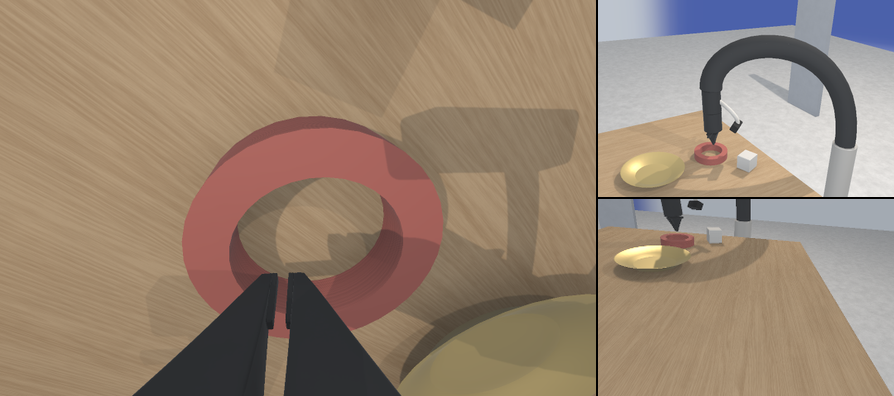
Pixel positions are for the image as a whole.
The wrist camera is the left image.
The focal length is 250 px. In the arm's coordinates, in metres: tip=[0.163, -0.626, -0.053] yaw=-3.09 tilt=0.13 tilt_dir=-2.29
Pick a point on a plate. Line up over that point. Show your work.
Plate: pixel (534, 350)
Where the gripper would land: (282, 219)
Error right in the picture ~ 0.195 m
Error up in the picture ~ -0.142 m
Picture right, in the arm's axes = (cos(yaw), sin(yaw)) = (cos(-3.09), sin(-3.09)) = (-0.999, -0.052)
Picture up, in the arm's axes = (-sin(yaw), cos(yaw)) = (0.052, -0.999)
Move = error right * picture right + error up * picture up = 0.195 * (-0.999, -0.052) + (-0.142) * (0.052, -0.999) = (-0.202, 0.132) m
New position = tip + move = (0.163, -0.626) + (-0.202, 0.132) = (-0.039, -0.494) m
Distance to move = sqrt((-0.202)**2 + 0.132**2) = 0.241 m
Already lined up (within 0.02 m)? 0.241 >= 0.02, so no
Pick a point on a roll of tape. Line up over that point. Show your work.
Roll of tape: pixel (302, 159)
Where the gripper would land: (282, 219)
Error right in the picture ~ 0.010 m
Error up in the picture ~ 0.039 m
Picture right, in the arm's axes = (cos(yaw), sin(yaw)) = (cos(-3.09), sin(-3.09)) = (-0.999, -0.052)
Picture up, in the arm's axes = (-sin(yaw), cos(yaw)) = (0.052, -0.999)
Move = error right * picture right + error up * picture up = 0.010 * (-0.999, -0.052) + 0.039 * (0.052, -0.999) = (-0.008, -0.039) m
New position = tip + move = (0.163, -0.626) + (-0.008, -0.039) = (0.155, -0.665) m
Distance to move = sqrt((-0.008)**2 + (-0.039)**2) = 0.040 m
Already lined up (within 0.02 m)? 0.040 >= 0.02, so no
